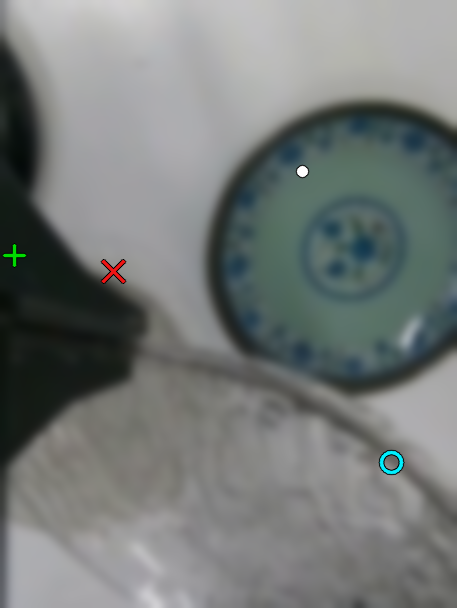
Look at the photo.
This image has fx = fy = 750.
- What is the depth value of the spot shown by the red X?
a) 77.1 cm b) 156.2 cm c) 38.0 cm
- c)
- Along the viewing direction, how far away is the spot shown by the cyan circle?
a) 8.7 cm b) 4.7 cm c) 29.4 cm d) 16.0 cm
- d)
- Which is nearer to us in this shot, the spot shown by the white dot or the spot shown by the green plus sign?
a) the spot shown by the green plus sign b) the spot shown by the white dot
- a)
